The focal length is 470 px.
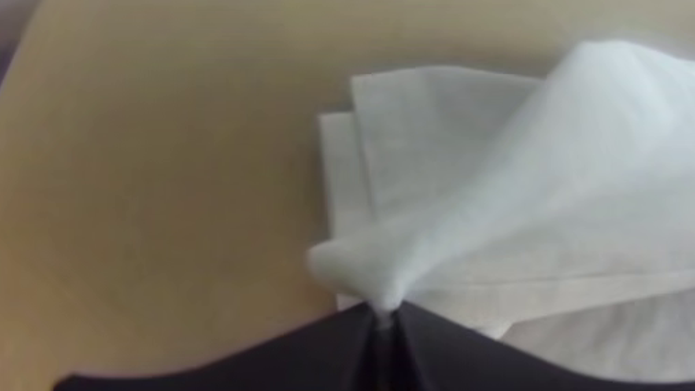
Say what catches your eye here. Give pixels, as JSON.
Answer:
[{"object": "shirt", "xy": [635, 183]}]

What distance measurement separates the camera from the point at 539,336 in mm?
161

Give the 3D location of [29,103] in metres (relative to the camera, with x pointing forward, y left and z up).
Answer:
(0.248, 0.204, 0.057)

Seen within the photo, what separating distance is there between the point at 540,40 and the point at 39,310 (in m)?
0.309

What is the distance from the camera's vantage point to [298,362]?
0.064 metres

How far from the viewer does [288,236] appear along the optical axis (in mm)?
200

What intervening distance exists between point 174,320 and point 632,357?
19.3cm

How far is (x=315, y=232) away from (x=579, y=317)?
0.114 m

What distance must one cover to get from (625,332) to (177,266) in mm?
194

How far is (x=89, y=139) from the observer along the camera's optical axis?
231 mm

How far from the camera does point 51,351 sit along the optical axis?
17.6 centimetres

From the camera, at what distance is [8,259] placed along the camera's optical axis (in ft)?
0.648

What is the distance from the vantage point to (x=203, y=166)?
0.219m

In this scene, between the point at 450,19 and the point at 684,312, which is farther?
the point at 450,19

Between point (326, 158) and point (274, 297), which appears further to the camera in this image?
point (326, 158)

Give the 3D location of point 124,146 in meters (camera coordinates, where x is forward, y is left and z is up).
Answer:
(0.227, 0.117, 0.025)

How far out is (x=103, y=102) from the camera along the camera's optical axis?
244 mm
